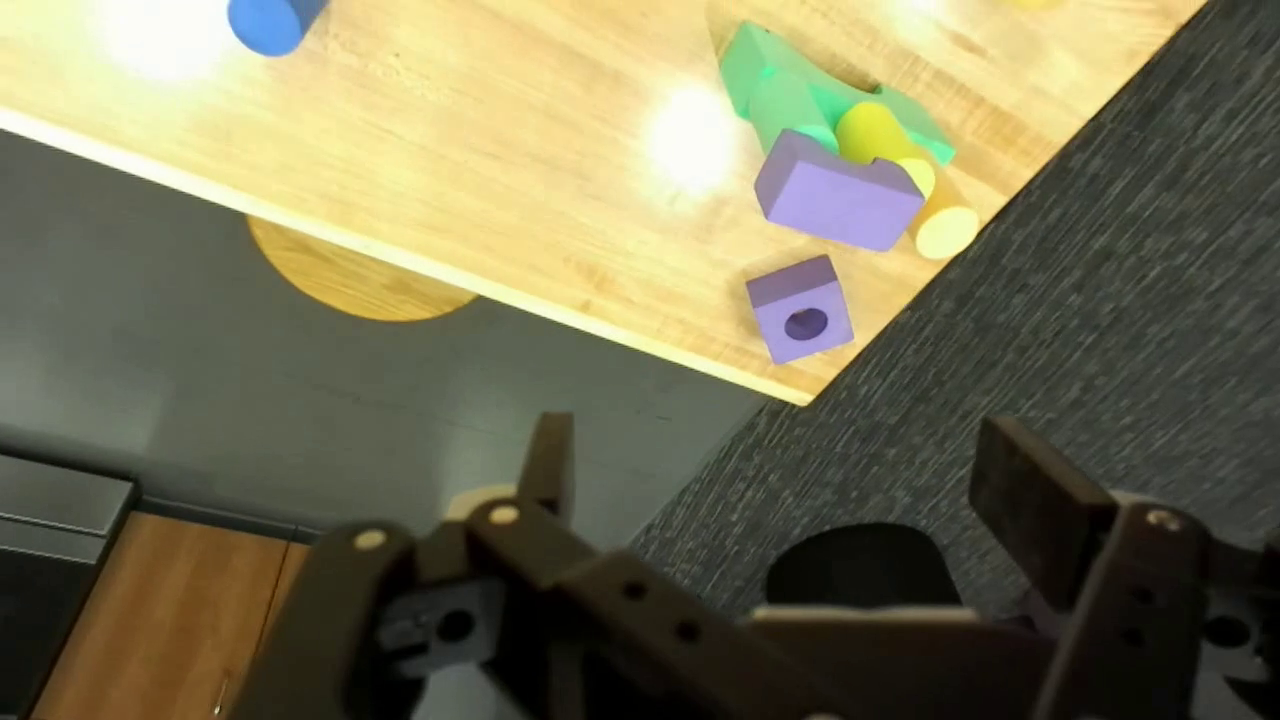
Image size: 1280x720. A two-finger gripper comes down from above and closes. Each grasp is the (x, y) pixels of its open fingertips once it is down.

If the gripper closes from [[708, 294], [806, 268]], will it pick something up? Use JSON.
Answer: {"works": false, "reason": "finger_hits_object"}

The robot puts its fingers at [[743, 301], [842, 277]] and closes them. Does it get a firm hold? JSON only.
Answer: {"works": true}

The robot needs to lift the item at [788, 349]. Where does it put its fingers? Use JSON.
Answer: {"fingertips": [[750, 322], [847, 291]]}

